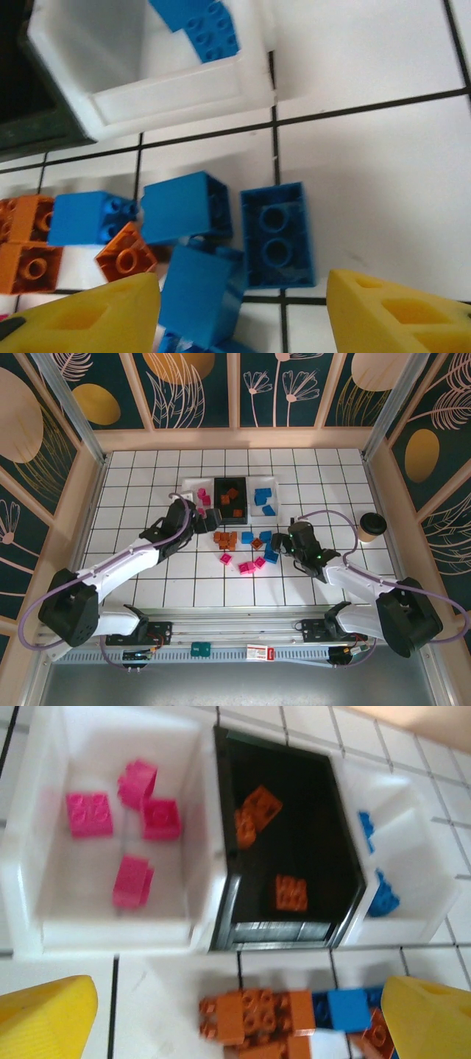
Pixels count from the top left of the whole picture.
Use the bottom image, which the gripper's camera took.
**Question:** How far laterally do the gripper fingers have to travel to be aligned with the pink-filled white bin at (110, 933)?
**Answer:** That's 0.080 m left.

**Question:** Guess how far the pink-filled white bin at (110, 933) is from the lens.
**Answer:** That's 0.185 m.

